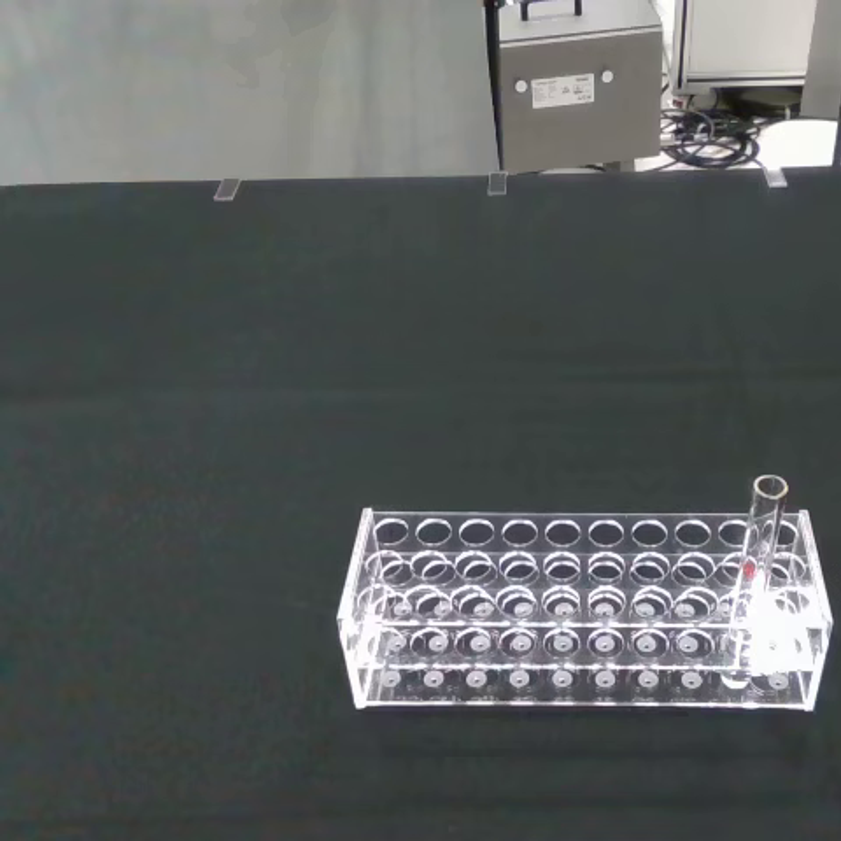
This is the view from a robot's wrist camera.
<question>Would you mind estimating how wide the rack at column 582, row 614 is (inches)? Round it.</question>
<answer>4 inches</answer>
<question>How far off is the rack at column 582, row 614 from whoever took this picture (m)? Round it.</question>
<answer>0.57 metres</answer>
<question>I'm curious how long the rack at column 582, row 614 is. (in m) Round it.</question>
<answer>0.25 metres</answer>
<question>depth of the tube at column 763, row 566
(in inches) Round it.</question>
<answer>21 inches</answer>
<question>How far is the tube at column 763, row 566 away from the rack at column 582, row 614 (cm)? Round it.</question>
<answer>10 centimetres</answer>
